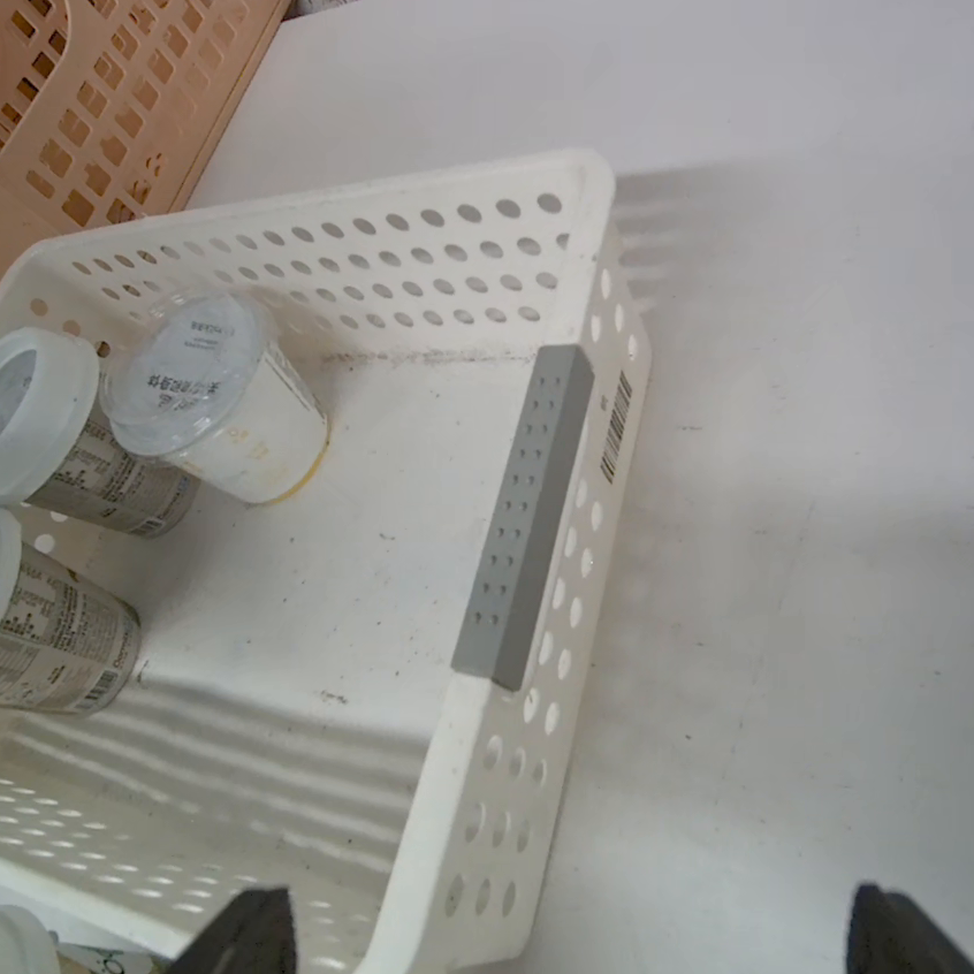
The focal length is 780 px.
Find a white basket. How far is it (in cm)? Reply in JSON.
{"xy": [297, 758], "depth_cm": 27.5}
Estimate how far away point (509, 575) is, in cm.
18.4
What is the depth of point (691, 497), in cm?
25.9
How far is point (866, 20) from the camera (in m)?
0.324
